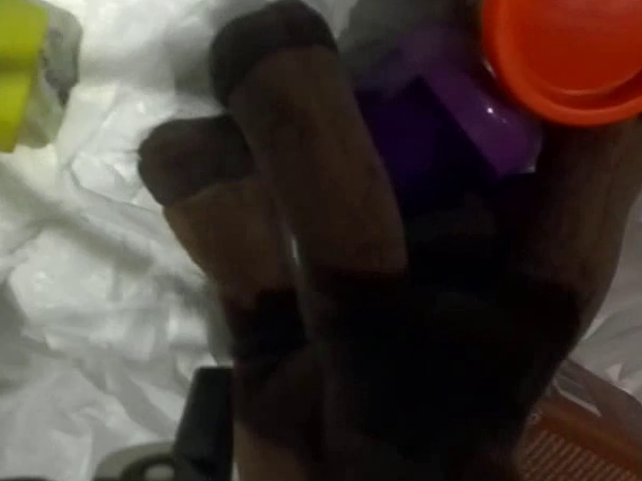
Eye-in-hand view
1. Estimate how far from the lens the brown plush animal seen at (348, 346) is. Give it in m. Number only.
0.171
2. Along the viewing direction, how far away is the red-lidded tub seen at (605, 4)? Give it in m. Number only.
0.169
3. Would you say the spot at pixel (123, 369) sits under 0.4 metres away from the camera? Return a boolean.
True
4. Need depth of the spot at pixel (627, 261) from the camera. Give it in m. Number only.
0.249
5. How much distance lies between the red-lidded tub seen at (605, 4) and the brown plush animal seen at (348, 346), point to point? Give it in m. Number only.
0.090
6. The spot at pixel (492, 422) vs the spot at pixel (186, 298), which is nearer the lens?
spot at pixel (492, 422)
7. Which of these is closer to the viewer: the spot at pixel (213, 298) or the spot at pixel (372, 394)?
spot at pixel (372, 394)
